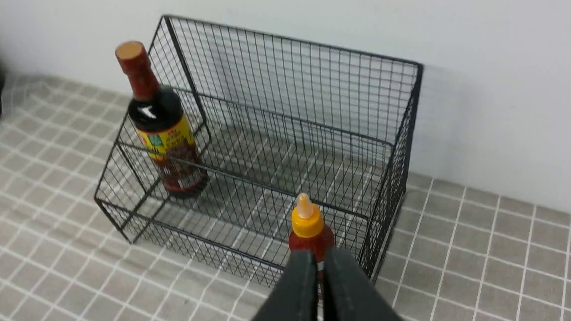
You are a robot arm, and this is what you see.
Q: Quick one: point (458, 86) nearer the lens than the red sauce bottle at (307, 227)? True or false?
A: False
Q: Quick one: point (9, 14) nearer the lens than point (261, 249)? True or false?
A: False
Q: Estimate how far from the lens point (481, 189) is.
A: Depth: 0.706 metres.
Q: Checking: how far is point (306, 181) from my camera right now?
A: It's roughly 0.742 metres from the lens.
